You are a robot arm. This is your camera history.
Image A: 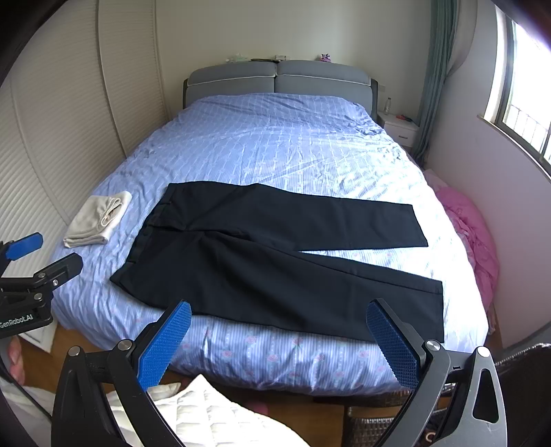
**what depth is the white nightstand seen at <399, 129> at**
1.656 m

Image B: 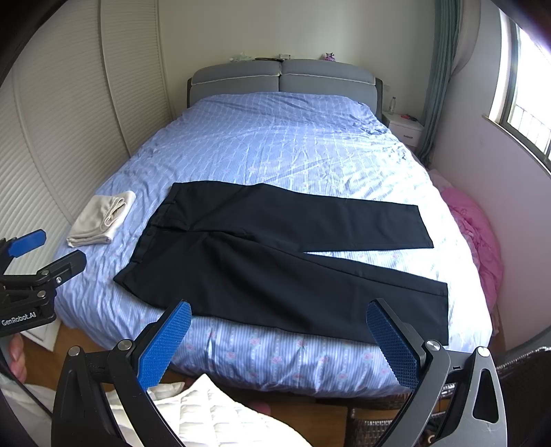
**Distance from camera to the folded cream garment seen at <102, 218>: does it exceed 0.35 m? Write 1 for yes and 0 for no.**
1

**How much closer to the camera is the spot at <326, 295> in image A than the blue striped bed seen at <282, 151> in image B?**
0.431 m

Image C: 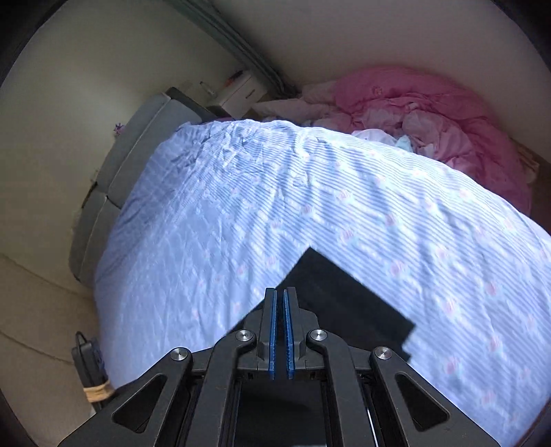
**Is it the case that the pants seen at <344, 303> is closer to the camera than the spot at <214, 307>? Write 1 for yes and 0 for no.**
1

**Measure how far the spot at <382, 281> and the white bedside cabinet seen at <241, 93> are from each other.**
1.676 m

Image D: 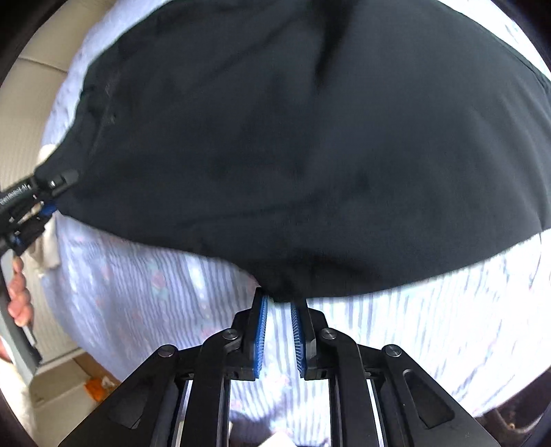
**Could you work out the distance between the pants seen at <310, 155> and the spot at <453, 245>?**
0.095 m

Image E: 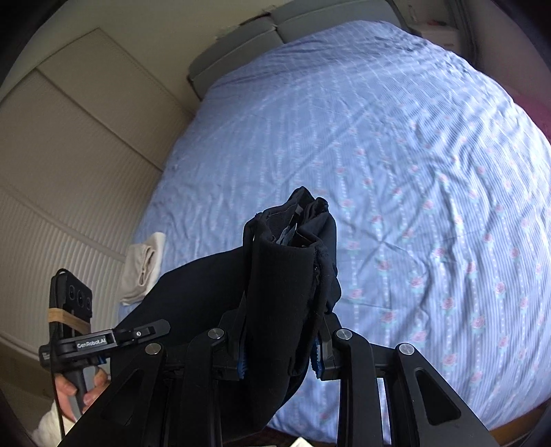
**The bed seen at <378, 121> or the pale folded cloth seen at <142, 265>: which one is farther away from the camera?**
the pale folded cloth

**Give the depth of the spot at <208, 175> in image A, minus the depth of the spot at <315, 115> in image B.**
-0.469 m

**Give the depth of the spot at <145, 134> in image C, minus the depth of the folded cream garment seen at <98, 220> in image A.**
0.607 m

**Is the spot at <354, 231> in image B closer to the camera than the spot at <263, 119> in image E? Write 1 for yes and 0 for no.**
1

